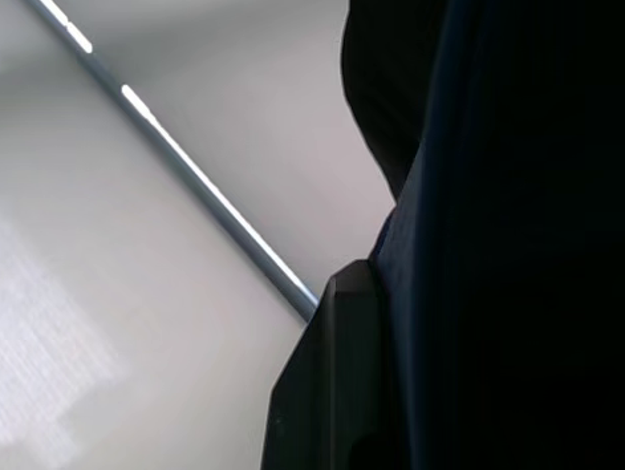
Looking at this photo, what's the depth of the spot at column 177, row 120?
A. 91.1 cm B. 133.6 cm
A
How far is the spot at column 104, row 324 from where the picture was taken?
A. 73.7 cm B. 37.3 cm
A
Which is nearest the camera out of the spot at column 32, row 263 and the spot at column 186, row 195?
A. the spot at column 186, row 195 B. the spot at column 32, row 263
B
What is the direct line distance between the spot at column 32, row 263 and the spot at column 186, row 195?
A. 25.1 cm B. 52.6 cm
A
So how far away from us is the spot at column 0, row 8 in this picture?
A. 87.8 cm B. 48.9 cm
A
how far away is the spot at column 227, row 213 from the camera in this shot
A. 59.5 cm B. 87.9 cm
B
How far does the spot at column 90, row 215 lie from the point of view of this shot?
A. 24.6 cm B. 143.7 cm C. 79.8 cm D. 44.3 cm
C
